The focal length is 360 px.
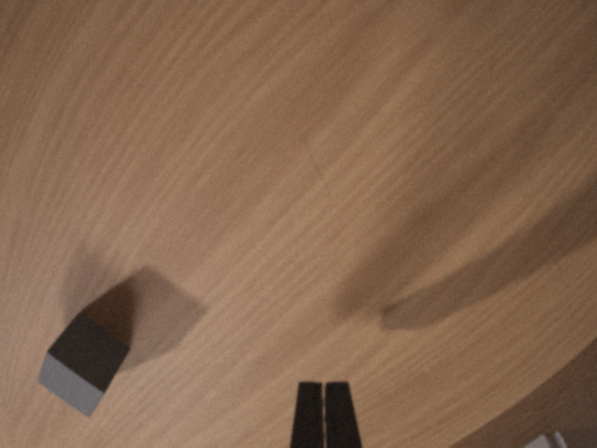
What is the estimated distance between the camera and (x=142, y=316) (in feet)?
0.404

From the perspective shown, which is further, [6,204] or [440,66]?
[6,204]

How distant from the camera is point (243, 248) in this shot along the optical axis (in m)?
0.110

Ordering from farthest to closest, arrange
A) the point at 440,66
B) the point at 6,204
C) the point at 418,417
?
the point at 418,417, the point at 6,204, the point at 440,66

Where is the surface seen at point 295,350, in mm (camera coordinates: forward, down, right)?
(125, 46, -1)

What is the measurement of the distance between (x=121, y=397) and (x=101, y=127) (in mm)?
124

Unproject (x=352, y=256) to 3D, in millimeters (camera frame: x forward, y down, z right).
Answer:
(110, 10, 17)

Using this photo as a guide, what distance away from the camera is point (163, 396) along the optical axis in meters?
0.141

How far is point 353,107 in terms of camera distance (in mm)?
93

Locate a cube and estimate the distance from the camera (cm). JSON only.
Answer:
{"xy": [82, 364], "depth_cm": 10.8}

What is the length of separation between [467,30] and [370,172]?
1.98 inches

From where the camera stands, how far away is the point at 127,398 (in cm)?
14.4

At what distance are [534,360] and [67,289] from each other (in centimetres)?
19.8

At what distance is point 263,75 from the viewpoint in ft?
0.297

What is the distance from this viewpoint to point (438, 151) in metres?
0.096

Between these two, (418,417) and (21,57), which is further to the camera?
(418,417)

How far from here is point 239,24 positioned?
8.5 centimetres

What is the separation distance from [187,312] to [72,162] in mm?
65
